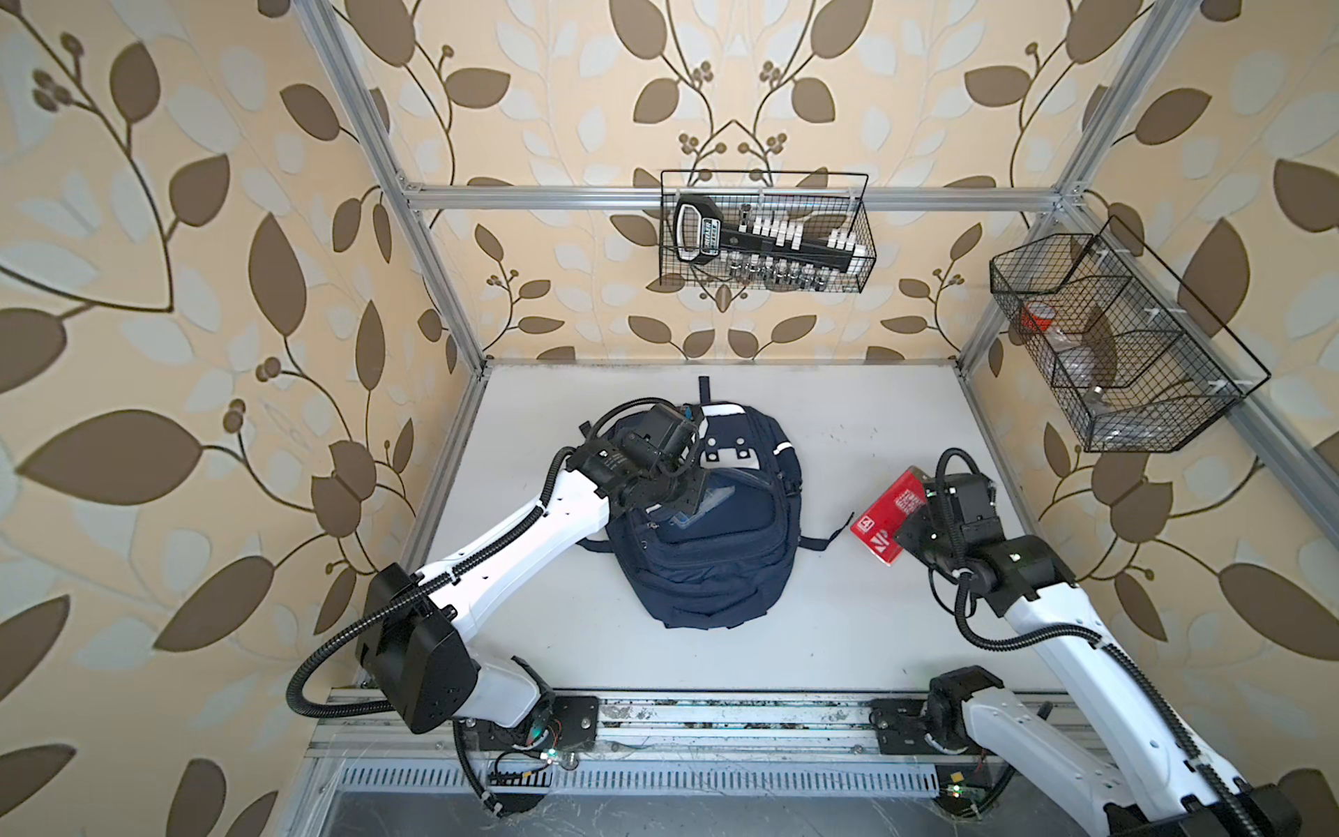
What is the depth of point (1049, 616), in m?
0.486
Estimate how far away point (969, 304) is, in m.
1.132
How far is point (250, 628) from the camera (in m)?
0.635
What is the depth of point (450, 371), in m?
1.172
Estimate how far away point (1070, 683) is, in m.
0.473
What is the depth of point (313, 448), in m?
0.746
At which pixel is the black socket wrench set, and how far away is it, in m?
(744, 243), 0.865 m
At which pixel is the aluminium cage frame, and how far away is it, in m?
(1319, 500), 0.538 m
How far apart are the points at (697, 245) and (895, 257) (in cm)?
43.5
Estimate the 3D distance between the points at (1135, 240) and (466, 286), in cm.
120.0
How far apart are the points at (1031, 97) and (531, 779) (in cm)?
129.5
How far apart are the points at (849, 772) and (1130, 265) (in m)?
0.858
